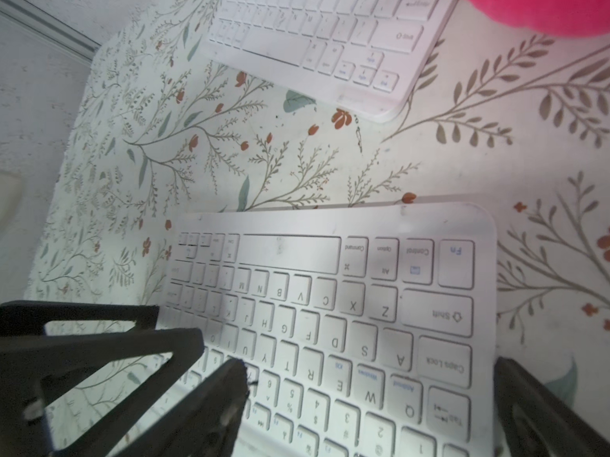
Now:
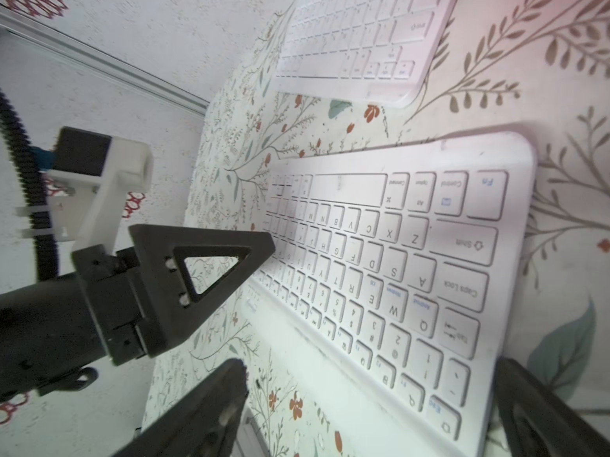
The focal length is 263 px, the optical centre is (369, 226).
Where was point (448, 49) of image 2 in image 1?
[436, 71]
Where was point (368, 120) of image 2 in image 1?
[337, 126]
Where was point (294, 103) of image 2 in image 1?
[235, 80]
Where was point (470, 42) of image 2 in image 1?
[462, 72]
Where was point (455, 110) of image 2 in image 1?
[442, 141]
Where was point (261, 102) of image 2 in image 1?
[185, 66]
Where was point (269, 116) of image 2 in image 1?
[197, 88]
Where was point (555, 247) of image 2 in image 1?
[542, 304]
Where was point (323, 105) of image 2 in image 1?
[277, 93]
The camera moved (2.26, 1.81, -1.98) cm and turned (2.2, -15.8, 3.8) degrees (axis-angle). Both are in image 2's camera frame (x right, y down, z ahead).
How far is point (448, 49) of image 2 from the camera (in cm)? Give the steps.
Same point in image 1: (436, 71)
Lens distortion: small, but non-square pixels can throw off triangulation
Depth by eye ≈ 14.5 cm
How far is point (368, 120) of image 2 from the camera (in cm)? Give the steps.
Same point in image 1: (337, 126)
Lens distortion: small, but non-square pixels can throw off triangulation
Depth by eye ≈ 18.5 cm
